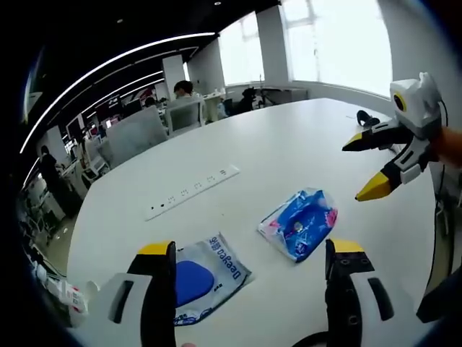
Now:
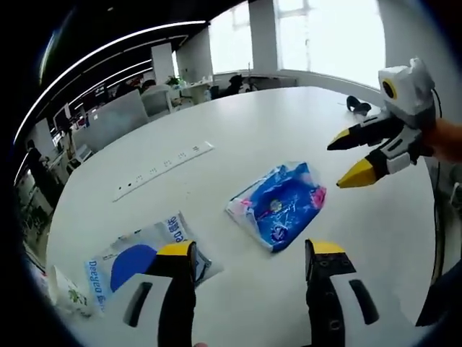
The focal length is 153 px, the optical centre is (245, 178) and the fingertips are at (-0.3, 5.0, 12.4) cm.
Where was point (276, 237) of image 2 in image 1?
[298, 251]
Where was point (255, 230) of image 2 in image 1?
[283, 246]
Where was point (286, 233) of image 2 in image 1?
[306, 247]
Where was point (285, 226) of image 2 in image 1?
[305, 242]
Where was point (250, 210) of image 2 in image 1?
[281, 232]
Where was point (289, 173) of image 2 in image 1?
[308, 198]
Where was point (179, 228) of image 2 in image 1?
[221, 246]
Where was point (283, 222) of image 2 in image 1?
[304, 239]
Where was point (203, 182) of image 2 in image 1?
[234, 205]
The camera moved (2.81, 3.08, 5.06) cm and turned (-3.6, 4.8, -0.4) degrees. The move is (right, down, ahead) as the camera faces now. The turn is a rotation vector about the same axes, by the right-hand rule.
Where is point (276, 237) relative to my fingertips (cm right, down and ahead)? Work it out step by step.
Same point in image 1: (298, 251)
Lens distortion: too large to triangulate
Depth by eye ≈ 17.4 cm
Right of the camera ≈ 3.7 cm
Down from the camera ≈ 7.2 cm
Offset = (right, down, depth) - fingertips = (3.7, 7.2, 17.4) - (-0.3, 5.0, 12.4) = (4.0, 2.2, 5.0) cm
Would the fingertips close on that exact spot? no
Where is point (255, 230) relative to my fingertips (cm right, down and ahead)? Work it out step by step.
Same point in image 1: (283, 246)
Lens distortion: too large to triangulate
Depth by eye ≈ 17.8 cm
Right of the camera ≈ 1.2 cm
Down from the camera ≈ 6.2 cm
Offset = (right, down, depth) - fingertips = (1.2, 6.2, 17.8) - (-0.3, 5.0, 12.4) = (1.5, 1.2, 5.4) cm
Would the fingertips close on that exact spot? no
